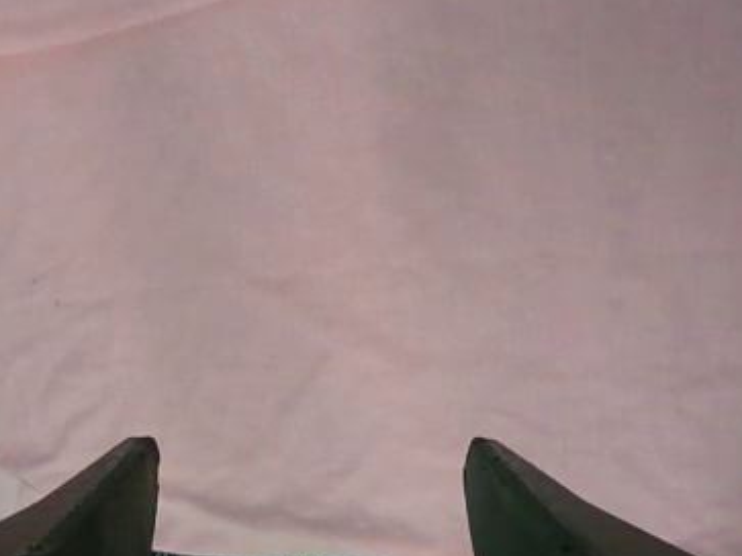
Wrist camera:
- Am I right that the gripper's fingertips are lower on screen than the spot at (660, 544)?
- no
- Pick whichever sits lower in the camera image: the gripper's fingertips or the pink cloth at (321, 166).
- the gripper's fingertips
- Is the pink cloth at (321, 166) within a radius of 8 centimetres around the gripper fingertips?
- no
